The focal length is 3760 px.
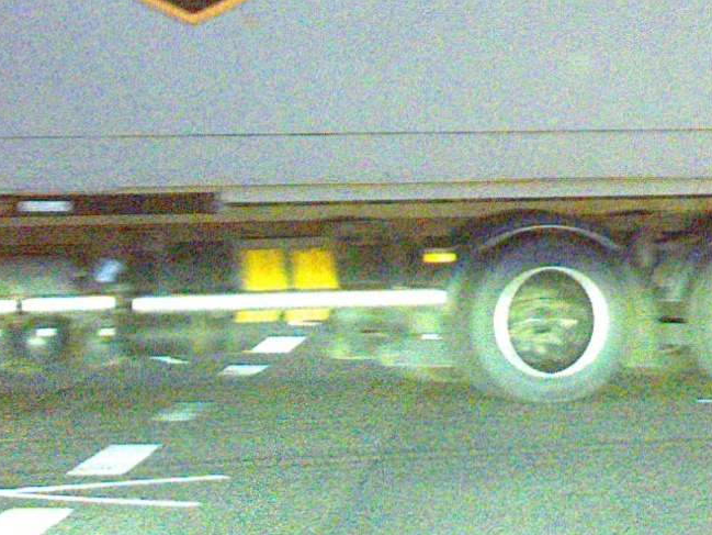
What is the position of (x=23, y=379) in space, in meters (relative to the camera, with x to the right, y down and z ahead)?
(-1.99, 0.66, 22.77)

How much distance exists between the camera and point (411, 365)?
23.8m

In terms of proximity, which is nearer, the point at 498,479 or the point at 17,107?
the point at 498,479

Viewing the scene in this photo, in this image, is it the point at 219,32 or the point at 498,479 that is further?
the point at 219,32

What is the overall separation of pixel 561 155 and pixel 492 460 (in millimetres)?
3501

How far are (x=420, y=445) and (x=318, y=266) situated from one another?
2780mm

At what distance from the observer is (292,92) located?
19.9 meters

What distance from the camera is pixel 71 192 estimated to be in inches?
775

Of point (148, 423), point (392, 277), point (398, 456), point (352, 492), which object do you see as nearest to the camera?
point (352, 492)

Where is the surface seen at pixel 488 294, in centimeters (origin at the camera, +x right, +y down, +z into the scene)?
(72, 15, 2031)

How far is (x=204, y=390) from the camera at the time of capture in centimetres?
2157

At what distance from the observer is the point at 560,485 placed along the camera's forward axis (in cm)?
1598

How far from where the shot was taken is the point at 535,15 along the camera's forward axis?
66.5 feet

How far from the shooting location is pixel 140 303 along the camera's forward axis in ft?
65.2

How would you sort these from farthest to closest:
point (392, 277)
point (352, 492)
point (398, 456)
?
point (392, 277) > point (398, 456) > point (352, 492)

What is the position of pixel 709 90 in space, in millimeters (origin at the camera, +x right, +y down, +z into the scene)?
(1938, -960, 20535)

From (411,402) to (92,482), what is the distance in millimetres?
4418

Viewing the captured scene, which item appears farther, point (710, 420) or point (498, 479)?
point (710, 420)

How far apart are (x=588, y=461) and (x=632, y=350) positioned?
12.5 feet

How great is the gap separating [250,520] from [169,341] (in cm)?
515

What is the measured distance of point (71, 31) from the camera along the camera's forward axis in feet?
64.4

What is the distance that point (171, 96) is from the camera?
1979cm

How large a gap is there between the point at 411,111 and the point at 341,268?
3.14 ft
